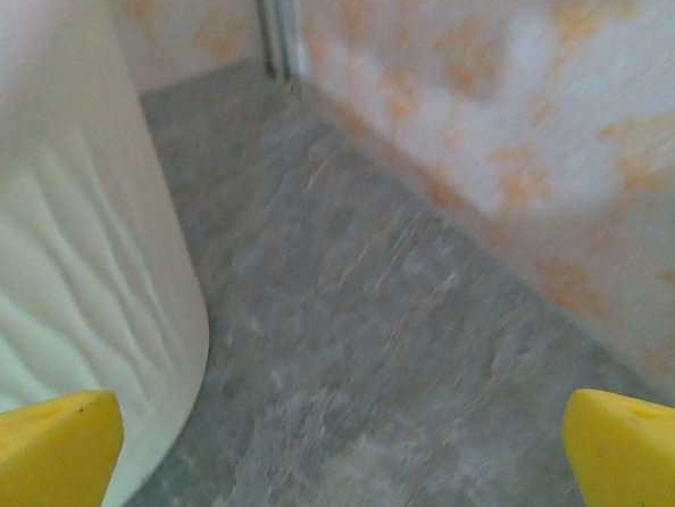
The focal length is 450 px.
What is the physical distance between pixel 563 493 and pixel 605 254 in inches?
5.95

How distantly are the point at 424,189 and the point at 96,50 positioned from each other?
0.322m

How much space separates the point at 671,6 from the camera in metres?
0.199

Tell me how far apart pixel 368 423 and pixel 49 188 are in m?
0.190

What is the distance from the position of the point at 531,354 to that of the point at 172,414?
8.15 inches

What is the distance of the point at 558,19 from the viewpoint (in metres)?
0.244

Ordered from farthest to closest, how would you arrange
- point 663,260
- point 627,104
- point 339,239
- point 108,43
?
point 339,239
point 663,260
point 627,104
point 108,43

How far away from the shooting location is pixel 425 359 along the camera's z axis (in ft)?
0.879

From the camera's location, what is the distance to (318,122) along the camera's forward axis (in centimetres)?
43.3

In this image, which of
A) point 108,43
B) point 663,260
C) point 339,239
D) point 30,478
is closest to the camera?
point 30,478

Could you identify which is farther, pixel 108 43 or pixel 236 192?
pixel 236 192

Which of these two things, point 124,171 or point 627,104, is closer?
point 124,171

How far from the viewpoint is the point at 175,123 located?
0.440 m

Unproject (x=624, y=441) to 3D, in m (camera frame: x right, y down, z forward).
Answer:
(0.049, 0.032, 0.076)

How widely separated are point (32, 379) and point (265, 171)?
0.886ft

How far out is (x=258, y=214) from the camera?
1.156 feet

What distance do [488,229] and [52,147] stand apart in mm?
317

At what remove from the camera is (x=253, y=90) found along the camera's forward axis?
0.476 metres

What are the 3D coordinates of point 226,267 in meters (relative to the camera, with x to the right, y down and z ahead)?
(-0.079, 0.010, 0.319)

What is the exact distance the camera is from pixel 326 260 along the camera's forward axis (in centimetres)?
32.0

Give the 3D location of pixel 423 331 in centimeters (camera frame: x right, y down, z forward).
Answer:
(5.4, 4.9, 28.1)

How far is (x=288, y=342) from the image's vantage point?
0.914ft

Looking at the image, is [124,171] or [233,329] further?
[233,329]
